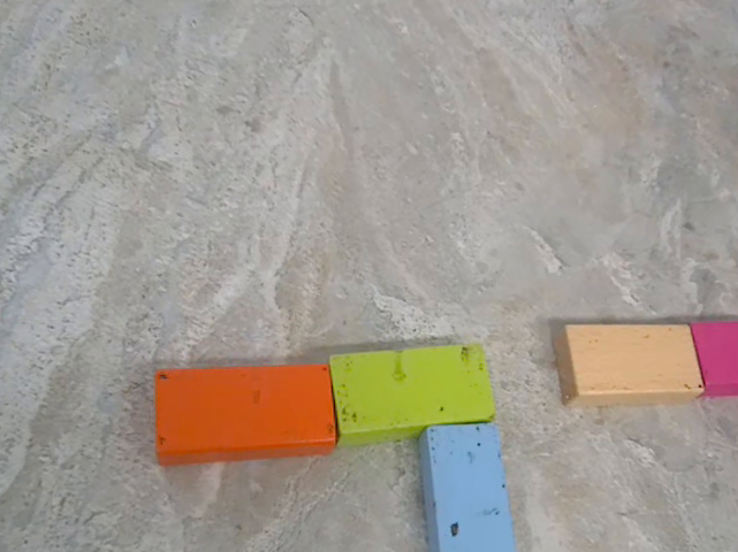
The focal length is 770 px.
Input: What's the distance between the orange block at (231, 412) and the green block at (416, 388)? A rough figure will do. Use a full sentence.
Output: The segment joining the orange block at (231, 412) and the green block at (416, 388) has a length of 3 inches.
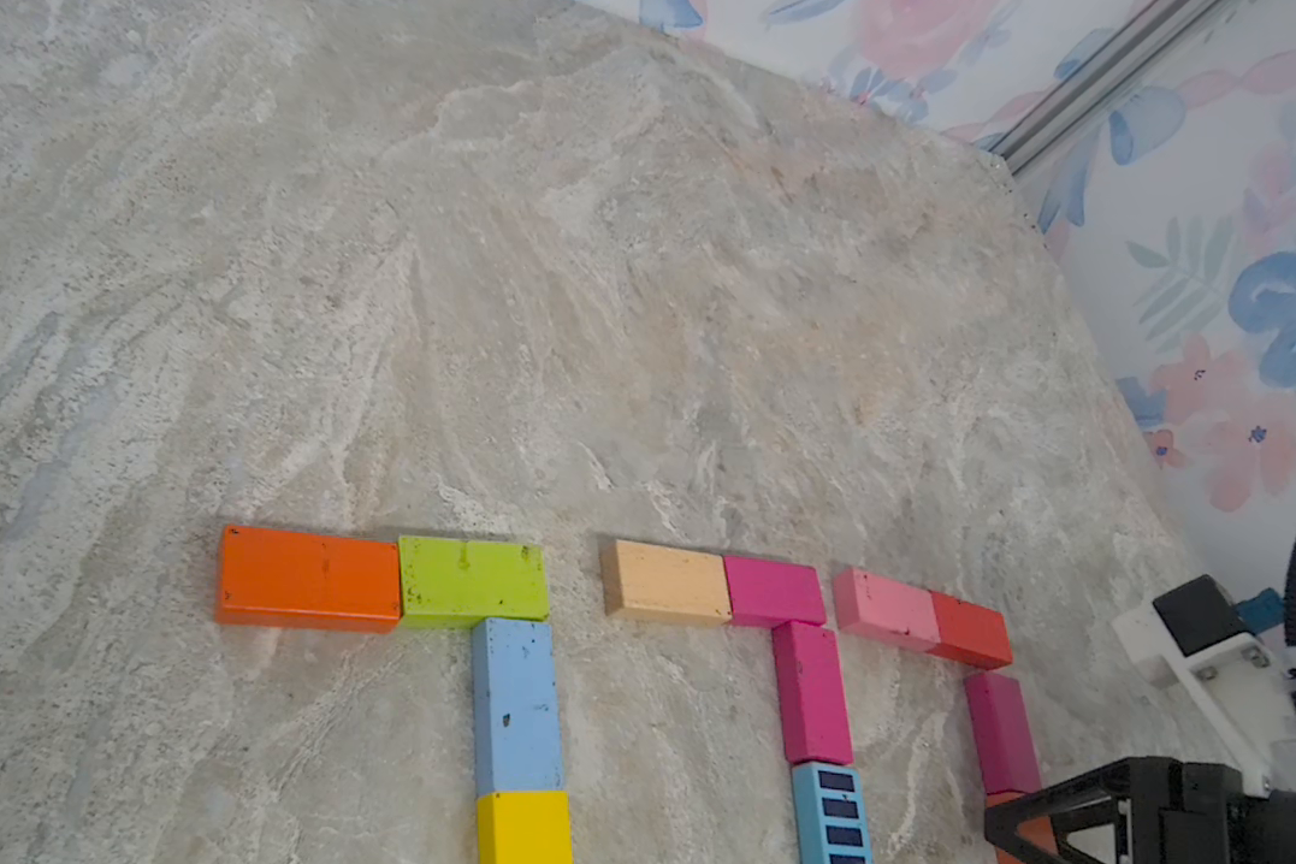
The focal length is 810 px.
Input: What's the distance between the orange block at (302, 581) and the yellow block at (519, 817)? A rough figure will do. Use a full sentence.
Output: The segment joining the orange block at (302, 581) and the yellow block at (519, 817) has a length of 4 inches.
